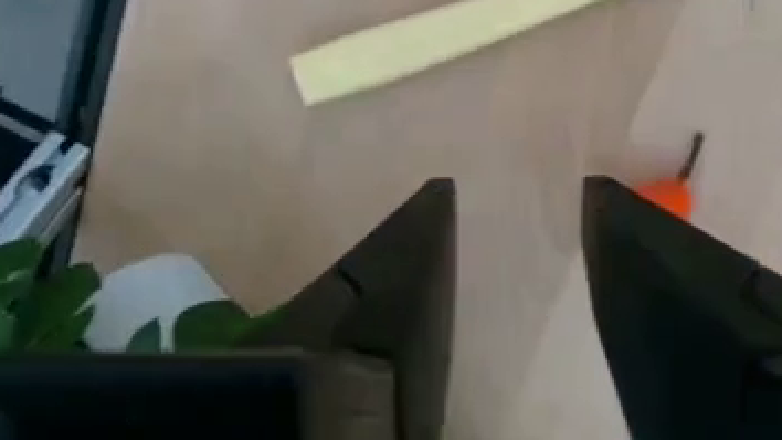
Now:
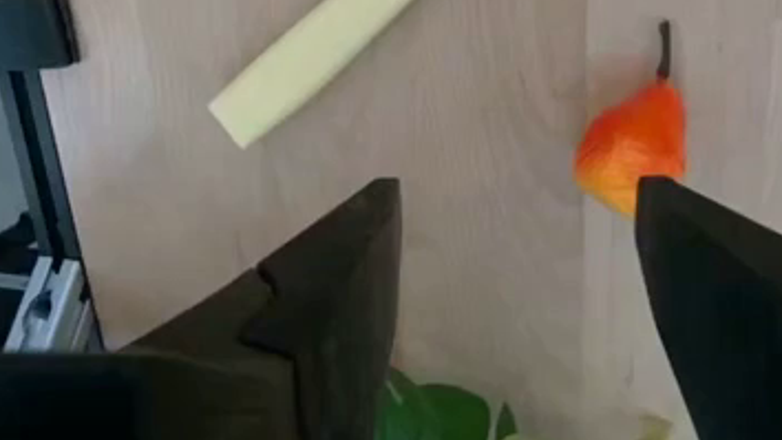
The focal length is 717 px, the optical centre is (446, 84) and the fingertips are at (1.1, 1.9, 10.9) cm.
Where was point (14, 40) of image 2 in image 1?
out of view
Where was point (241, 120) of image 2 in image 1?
[315, 81]
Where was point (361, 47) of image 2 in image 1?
[446, 59]
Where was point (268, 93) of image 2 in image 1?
[348, 68]
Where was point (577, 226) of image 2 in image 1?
[560, 274]
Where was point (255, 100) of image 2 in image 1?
[334, 69]
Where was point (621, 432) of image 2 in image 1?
out of view
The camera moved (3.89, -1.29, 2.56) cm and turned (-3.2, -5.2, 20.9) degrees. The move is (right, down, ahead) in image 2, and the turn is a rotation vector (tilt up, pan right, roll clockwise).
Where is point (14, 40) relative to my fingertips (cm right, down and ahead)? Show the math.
Match in image 1: out of view, so can't triangulate
Depth: about 23.6 cm
Right of the camera: about -14.4 cm
Down from the camera: about -1.4 cm
From the fingertips = (right, down, depth) - fingertips = (-14.4, -1.4, 23.6) - (1.1, 1.9, 10.9) = (-15.5, -3.3, 12.7) cm
Would the fingertips close on that exact spot? no
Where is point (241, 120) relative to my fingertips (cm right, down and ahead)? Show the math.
Match in image 1: (315, 81)
Lens distortion: small
Without the rotation = (315, 81) rotated by (3.2, 5.2, -20.9) degrees = (380, 77)
Disparity in x = 380 - 241 = 139 px
Pixels from centre = 380 - 446 = -66 px
Depth = (focal length * move right - pixels from centre * move ahead) / disparity = (717 * 3.89 - (-66) * 2.56) / 139 = (2789.13 - (-168.96)) / 139 = 2958.09 / 139 = 21.3 cm
Right of the camera = (x - centre x) * depth / focal length = (241 - 446) * 21.3 / 717 = -6.1 cm
Down from the camera = (y - centre y) * depth / focal length = (120 - 84) * 21.3 / 717 = 1.1 cm
From the fingertips = (right, down, depth) - fingertips = (-6.1, 1.1, 21.3) - (1.1, 1.9, 10.9) = (-7.2, -0.8, 10.4) cm
Would the fingertips close on that exact spot? no
